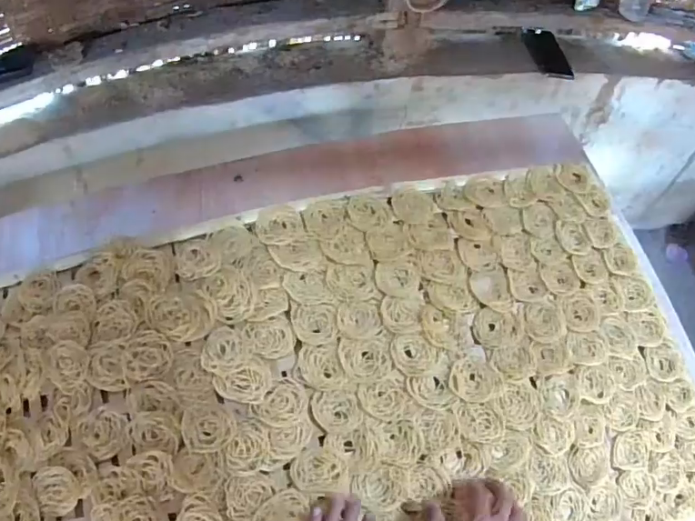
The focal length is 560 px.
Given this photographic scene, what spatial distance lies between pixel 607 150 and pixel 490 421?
954mm

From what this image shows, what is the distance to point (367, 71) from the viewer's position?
899 millimetres

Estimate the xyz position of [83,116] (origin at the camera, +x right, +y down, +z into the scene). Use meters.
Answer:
(-0.428, -0.251, 0.828)

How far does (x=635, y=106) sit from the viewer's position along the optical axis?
1175 mm

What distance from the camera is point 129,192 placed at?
0.815 meters

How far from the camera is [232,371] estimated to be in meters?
0.664

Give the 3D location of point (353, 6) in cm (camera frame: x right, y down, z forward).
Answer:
(1.0, -43.3, 87.8)

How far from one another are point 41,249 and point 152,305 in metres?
0.232

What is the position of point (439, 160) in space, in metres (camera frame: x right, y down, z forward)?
(0.150, -0.167, 0.908)

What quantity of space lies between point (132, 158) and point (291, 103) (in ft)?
1.025

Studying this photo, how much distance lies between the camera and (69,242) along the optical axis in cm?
77.2

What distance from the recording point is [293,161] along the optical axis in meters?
0.869

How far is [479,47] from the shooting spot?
1.003m

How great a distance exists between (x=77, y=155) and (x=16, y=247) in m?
0.188

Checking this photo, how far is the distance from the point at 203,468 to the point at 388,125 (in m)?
0.707

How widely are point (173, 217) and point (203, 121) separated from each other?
0.642 feet

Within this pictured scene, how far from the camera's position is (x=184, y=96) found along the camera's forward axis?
2.832ft

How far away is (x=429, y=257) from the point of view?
780mm
